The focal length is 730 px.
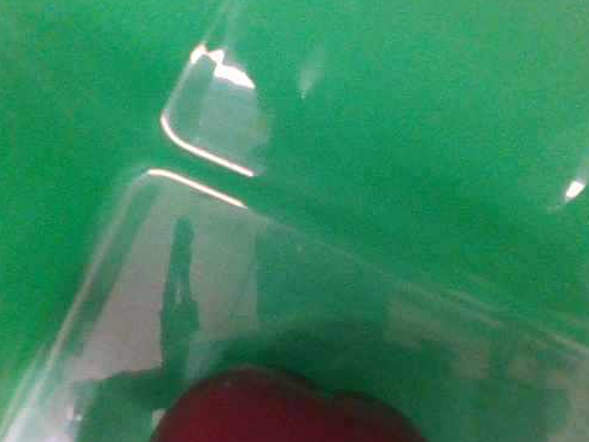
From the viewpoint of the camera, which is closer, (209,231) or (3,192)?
(3,192)

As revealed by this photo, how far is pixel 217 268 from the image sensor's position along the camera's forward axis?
6.16 inches

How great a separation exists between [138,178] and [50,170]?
27 mm

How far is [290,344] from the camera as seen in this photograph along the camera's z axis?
0.156 m

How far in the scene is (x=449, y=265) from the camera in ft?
0.509

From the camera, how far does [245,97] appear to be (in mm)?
157

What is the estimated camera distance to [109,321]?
15.7 centimetres

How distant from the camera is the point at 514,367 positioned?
0.506 ft

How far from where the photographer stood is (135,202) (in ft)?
0.516

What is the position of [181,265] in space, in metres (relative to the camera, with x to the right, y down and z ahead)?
(-0.024, 0.009, 0.157)

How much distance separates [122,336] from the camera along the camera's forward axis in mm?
157

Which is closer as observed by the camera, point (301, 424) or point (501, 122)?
point (301, 424)

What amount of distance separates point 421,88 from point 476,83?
0.037 ft

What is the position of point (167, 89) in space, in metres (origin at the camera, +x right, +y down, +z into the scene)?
(-0.026, -0.027, 0.152)

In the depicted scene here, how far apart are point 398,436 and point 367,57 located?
7.8cm

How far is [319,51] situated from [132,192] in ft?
0.165

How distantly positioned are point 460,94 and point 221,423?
8.4 cm

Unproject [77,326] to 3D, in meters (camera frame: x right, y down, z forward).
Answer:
(-0.046, 0.023, 0.157)

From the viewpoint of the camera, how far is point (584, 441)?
0.153 metres

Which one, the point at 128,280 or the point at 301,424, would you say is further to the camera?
the point at 128,280

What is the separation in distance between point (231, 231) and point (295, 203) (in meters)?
0.015
